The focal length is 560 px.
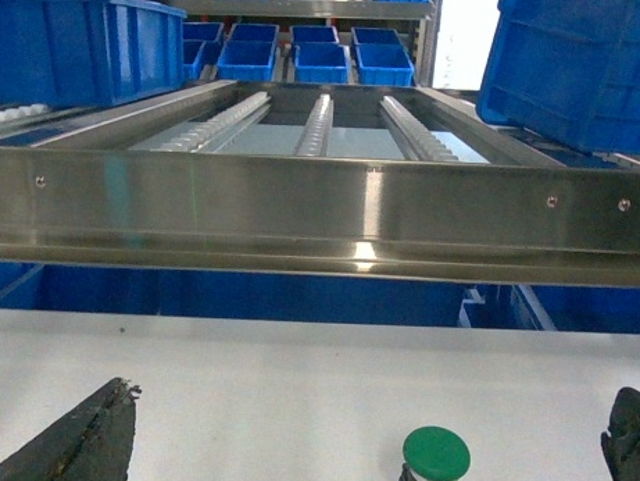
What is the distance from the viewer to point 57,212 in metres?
0.452

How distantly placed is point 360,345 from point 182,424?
174 millimetres

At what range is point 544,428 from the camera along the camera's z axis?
1.404 feet

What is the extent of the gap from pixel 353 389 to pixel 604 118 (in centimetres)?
32.4

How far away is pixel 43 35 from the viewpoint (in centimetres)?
88.6

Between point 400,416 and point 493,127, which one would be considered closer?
point 400,416

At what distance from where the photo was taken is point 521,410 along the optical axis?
445 mm

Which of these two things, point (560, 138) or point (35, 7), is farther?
point (35, 7)

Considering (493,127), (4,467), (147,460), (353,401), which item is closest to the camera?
(4,467)

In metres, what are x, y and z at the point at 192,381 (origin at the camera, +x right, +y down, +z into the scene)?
(-0.106, 0.118, 0.461)

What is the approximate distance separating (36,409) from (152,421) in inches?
3.69

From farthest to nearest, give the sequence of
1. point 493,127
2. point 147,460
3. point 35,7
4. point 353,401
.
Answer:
point 35,7
point 493,127
point 353,401
point 147,460

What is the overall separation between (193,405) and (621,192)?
1.227ft

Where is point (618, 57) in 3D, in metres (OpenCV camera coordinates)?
(0.248, -0.151, 0.476)

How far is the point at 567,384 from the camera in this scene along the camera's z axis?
47.7 cm

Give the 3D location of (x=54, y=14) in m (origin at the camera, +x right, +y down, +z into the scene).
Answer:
(-0.403, -0.342, 0.875)

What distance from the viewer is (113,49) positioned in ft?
2.979

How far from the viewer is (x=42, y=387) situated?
45.1 cm

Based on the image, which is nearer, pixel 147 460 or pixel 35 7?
pixel 147 460

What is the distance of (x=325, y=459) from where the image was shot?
394mm

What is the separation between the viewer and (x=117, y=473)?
0.293 ft

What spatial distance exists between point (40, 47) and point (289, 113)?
54.0cm

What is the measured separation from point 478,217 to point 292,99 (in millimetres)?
924
